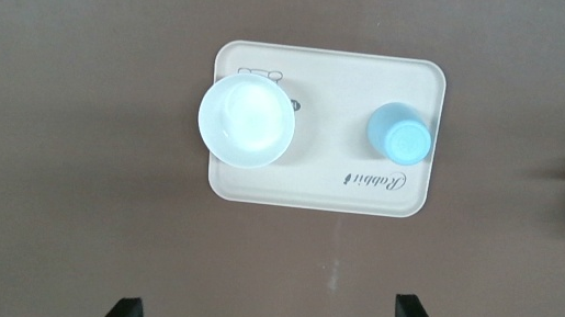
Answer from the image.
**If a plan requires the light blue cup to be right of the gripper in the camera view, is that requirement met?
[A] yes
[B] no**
[A]

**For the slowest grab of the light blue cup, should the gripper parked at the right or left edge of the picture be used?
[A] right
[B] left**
[B]

